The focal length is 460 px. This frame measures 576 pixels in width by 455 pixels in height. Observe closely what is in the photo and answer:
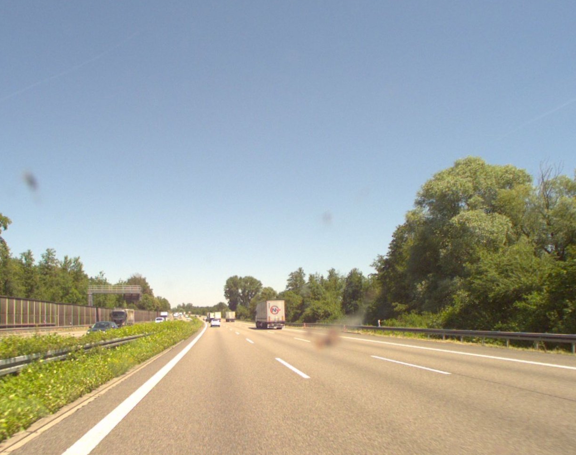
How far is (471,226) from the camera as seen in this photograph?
50.6m

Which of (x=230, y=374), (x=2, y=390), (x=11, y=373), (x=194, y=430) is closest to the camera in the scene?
(x=194, y=430)

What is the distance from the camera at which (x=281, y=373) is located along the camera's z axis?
481 inches

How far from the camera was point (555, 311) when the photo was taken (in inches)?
887

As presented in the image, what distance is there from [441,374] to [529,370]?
2.56 metres

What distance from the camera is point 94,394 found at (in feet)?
28.7

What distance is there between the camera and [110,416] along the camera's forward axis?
650 cm

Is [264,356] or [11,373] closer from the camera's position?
[11,373]

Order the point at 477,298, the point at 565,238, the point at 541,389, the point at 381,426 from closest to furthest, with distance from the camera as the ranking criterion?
1. the point at 381,426
2. the point at 541,389
3. the point at 477,298
4. the point at 565,238

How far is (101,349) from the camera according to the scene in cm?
1485

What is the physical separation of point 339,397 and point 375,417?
1580mm

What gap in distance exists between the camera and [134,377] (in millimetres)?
11299

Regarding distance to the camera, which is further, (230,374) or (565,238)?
(565,238)

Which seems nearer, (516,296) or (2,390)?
(2,390)

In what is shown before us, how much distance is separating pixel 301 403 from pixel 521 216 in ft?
169

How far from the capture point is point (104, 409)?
696 centimetres

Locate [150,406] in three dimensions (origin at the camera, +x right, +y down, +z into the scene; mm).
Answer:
(-2419, 3085, 7385)

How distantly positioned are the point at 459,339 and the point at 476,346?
4762 millimetres

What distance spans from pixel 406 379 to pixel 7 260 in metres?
60.6

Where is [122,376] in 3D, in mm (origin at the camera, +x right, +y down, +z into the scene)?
(-4634, 4048, 11748)

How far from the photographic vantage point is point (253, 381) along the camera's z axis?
34.6 feet

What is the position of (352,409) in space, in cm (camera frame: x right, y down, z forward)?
(101, 290, 720)

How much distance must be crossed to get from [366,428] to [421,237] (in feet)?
175
